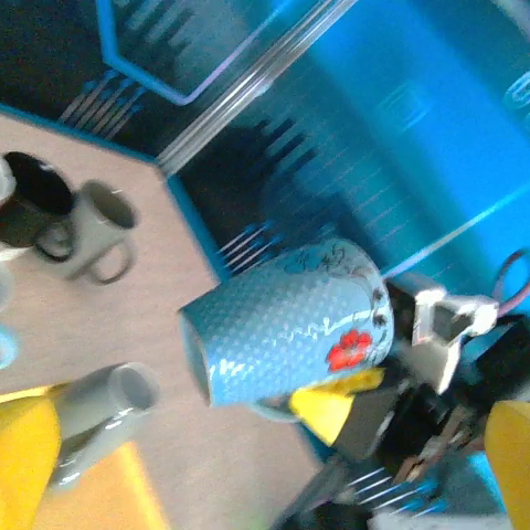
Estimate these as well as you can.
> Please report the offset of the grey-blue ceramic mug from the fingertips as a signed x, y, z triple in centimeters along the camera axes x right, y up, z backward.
1.7, 0.5, -12.8
